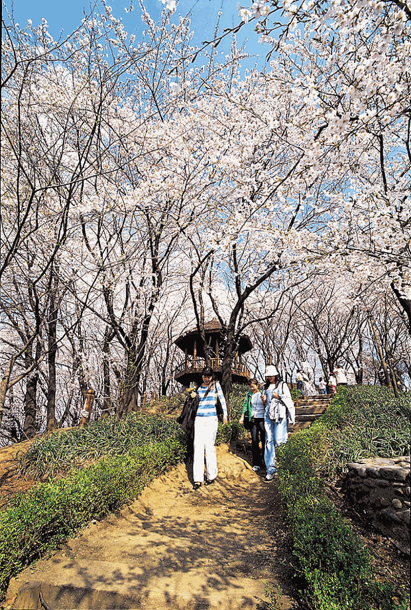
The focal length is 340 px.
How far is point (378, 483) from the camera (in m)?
4.156
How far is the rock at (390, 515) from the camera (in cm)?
386.5
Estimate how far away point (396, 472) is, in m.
4.039
